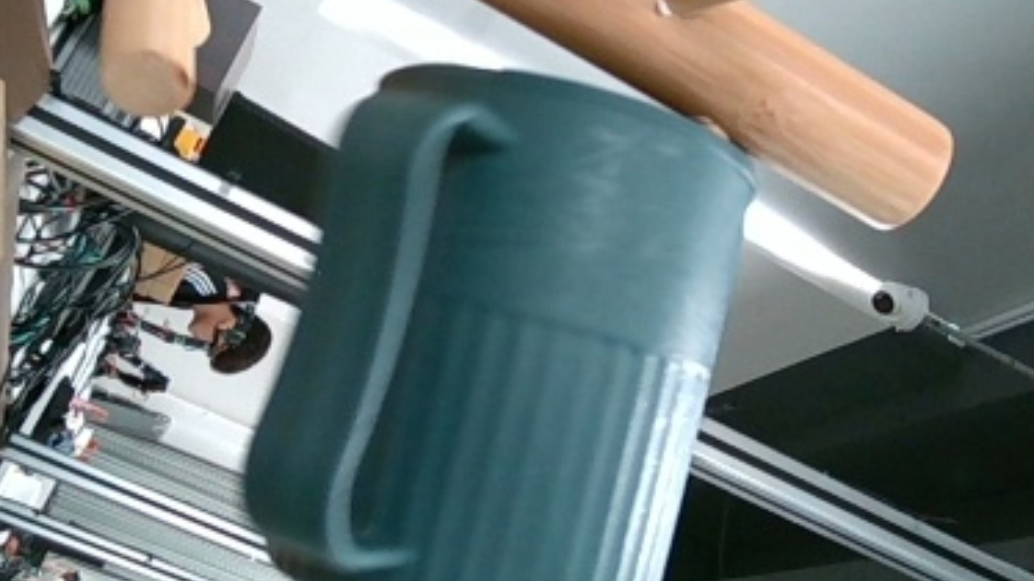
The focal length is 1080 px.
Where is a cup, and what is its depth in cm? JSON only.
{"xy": [504, 363], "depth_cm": 16.4}
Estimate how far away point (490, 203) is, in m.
0.17
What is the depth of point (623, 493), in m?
0.17
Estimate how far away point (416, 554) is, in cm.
16.2
